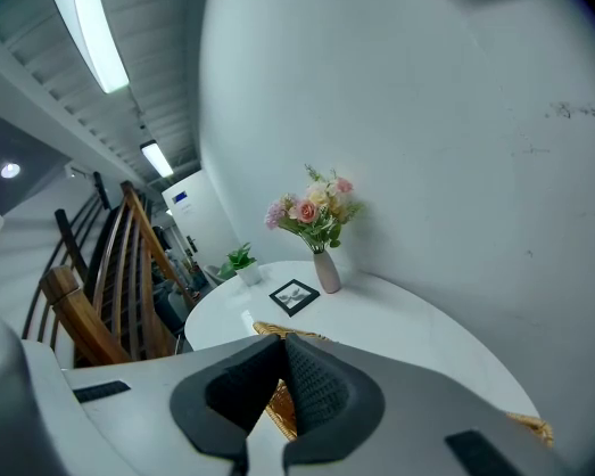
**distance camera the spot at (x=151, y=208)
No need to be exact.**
355 cm.

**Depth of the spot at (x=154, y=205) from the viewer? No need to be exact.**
355 cm.

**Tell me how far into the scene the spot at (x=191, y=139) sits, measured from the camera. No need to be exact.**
253 cm.

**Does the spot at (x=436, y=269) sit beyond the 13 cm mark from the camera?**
Yes.

